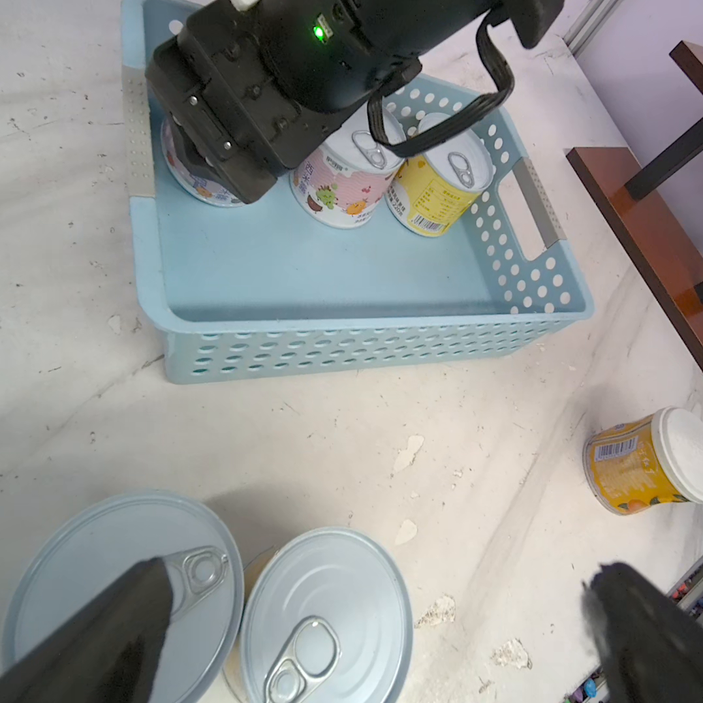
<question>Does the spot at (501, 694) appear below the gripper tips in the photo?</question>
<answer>Yes.</answer>
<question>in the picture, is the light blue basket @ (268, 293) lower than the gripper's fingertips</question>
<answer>No.</answer>
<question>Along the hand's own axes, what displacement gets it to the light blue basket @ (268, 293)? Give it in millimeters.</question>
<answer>The fingertips will meet the light blue basket @ (268, 293) after a gripper-frame move of 81 millimeters left, 23 millimeters down and 221 millimeters forward.</answer>
